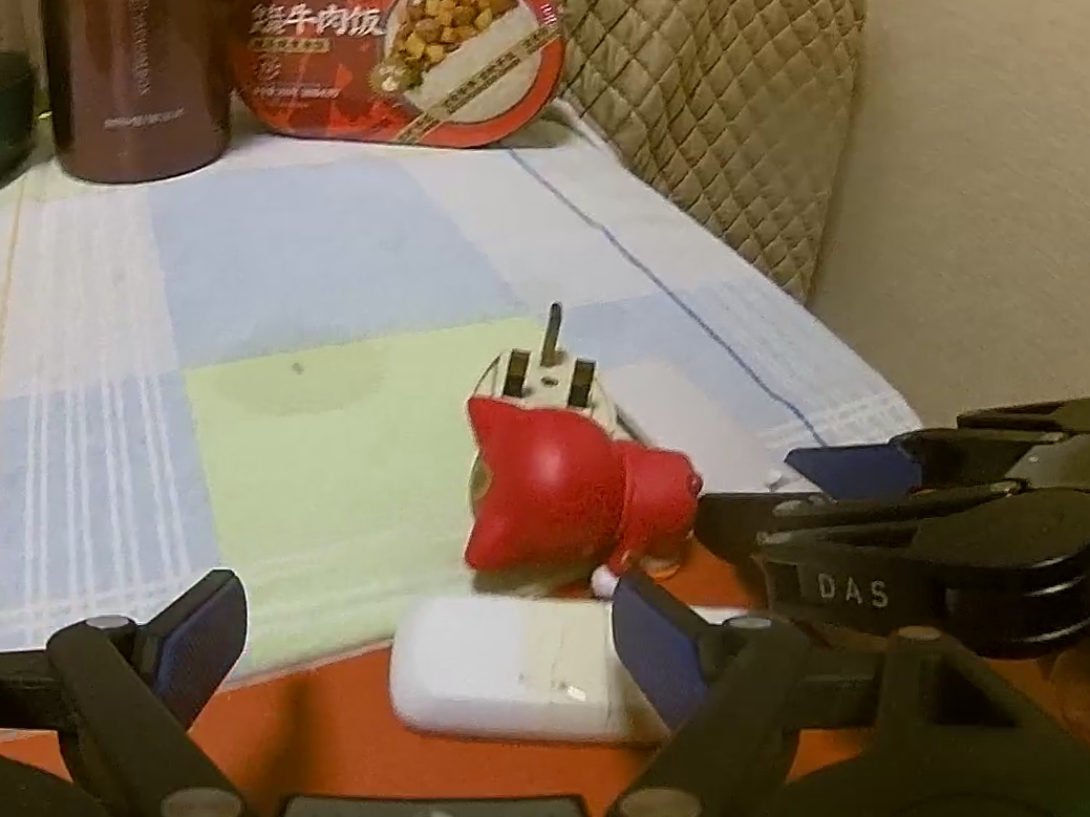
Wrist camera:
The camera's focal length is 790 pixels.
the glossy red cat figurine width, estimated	4.1 cm
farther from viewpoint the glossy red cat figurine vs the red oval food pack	The red oval food pack
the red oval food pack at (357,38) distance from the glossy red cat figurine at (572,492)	34.9 cm
